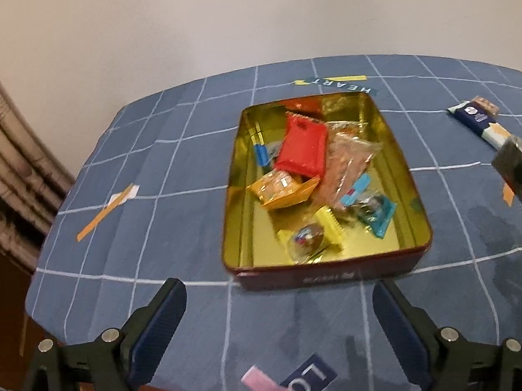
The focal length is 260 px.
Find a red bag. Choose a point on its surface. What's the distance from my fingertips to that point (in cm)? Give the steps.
Where the fingertips would meet: at (278, 278), depth ≈ 13.1 cm
Red bag: at (302, 148), depth ≈ 29.5 cm
Forward = object depth − fingertip depth = 29.5 − 13.1 = 16.4 cm
Right of the fingertips ≈ 2.8 cm
Down from the fingertips ≈ -10.8 cm
Total distance = √(forward² + right² + down²) = √(16.4² + 2.8² + (-10.8)²) = 19.8 cm
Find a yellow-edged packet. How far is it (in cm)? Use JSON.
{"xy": [277, 190], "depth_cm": 26.1}
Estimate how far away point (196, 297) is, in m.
0.241
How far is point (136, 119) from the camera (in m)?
0.510
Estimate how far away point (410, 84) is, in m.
0.392
